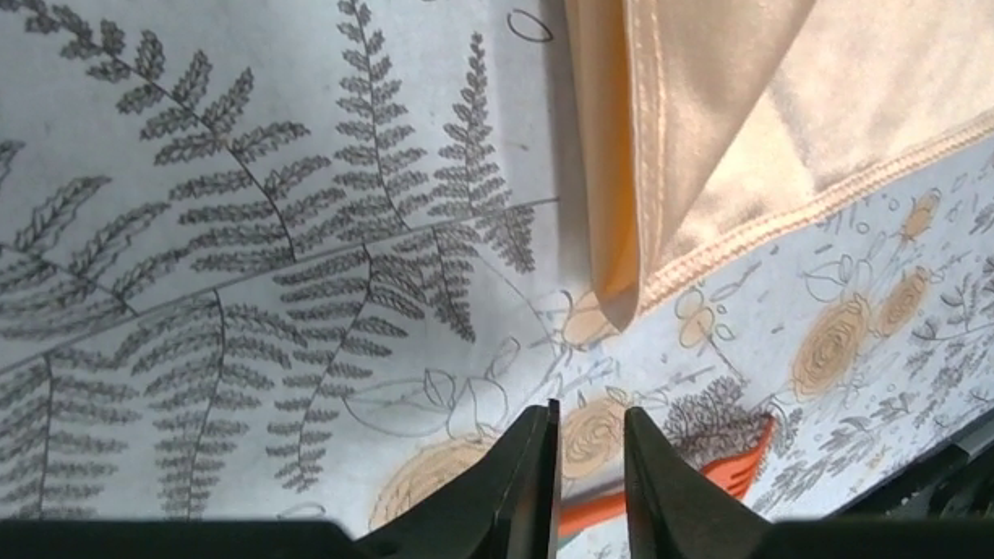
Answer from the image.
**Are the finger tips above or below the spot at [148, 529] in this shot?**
above

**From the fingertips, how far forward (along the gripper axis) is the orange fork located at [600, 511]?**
about 0.6 centimetres

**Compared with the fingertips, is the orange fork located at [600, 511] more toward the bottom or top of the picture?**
bottom

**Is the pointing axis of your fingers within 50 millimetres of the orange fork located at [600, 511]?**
no

